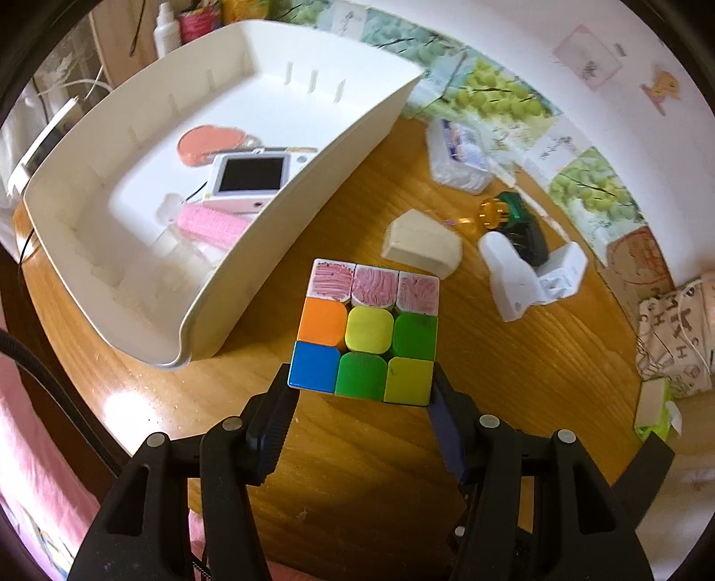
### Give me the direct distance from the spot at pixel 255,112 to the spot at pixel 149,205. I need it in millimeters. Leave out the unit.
151

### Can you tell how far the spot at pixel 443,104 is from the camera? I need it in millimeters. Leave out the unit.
309

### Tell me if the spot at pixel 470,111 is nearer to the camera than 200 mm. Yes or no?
no

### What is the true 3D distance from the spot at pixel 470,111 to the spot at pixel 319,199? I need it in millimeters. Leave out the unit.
305

